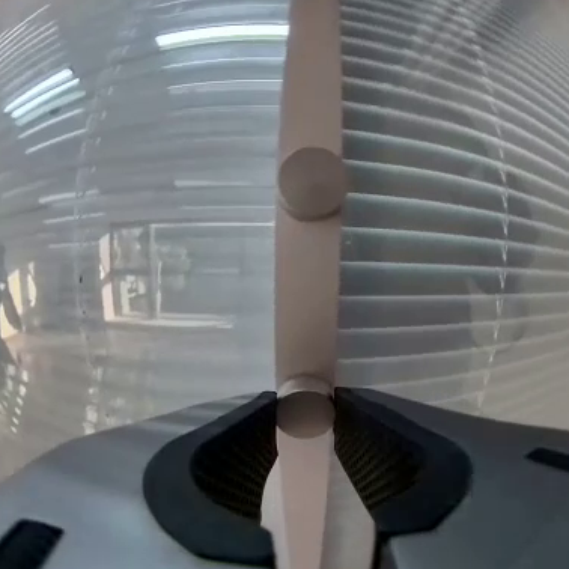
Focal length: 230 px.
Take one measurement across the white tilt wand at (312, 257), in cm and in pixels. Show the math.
True size ≈ 2.9 cm
Endpoints: (276, 256), (339, 259)
Size in the image = √((339 - 276)² + (259 - 256)²) = 63 px
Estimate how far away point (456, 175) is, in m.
0.134
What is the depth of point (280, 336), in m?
0.104
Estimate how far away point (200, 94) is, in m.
0.110
